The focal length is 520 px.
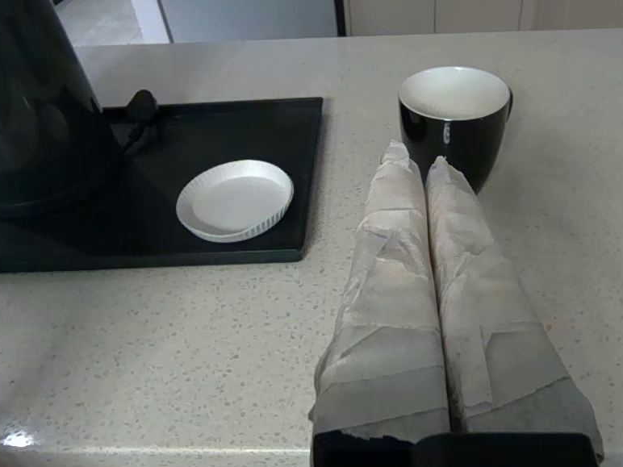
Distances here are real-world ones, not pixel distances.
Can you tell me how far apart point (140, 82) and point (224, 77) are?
0.107 metres

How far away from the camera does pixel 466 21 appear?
184.6 cm

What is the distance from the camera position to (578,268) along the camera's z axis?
1.234 ft

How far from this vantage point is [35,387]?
0.370 meters

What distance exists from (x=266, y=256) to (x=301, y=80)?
1.018 ft

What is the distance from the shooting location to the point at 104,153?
1.734 ft

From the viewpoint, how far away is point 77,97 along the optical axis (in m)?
0.491

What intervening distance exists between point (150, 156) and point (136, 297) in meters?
0.189

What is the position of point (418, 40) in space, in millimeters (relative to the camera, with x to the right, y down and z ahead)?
(148, -266, 702)

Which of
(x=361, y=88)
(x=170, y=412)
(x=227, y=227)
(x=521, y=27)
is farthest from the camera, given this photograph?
(x=521, y=27)

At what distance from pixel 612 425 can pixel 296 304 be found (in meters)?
0.221

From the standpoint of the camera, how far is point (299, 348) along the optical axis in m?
0.363

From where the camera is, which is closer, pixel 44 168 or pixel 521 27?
pixel 44 168

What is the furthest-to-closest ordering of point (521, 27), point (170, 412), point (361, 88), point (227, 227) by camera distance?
point (521, 27)
point (361, 88)
point (227, 227)
point (170, 412)

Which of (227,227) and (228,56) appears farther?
(228,56)

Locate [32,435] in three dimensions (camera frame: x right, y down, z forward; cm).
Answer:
(-16.7, 12.2, 34.5)

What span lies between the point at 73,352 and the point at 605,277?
38.5 centimetres

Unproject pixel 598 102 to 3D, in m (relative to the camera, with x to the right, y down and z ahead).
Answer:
(0.311, -0.143, 0.529)

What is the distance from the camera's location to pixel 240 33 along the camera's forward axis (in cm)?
189.9

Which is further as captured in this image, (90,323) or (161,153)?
(161,153)

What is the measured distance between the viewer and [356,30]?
1.908 m

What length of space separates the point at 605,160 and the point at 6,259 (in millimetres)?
520

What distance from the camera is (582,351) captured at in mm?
330
